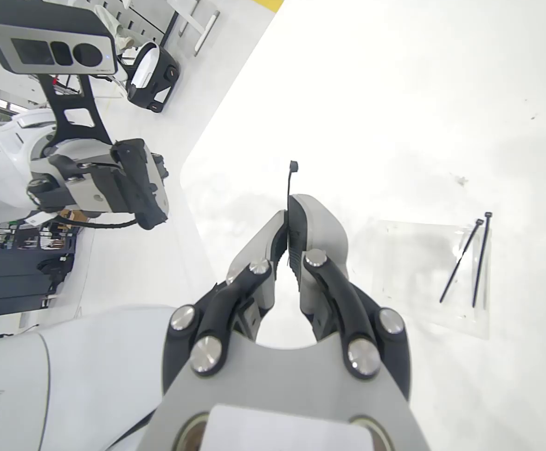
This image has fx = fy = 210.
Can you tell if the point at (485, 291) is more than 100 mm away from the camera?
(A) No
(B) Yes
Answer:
B
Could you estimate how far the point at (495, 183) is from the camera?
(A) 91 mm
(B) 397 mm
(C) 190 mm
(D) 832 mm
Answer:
C
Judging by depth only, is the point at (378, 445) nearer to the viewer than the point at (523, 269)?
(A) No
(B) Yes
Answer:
B
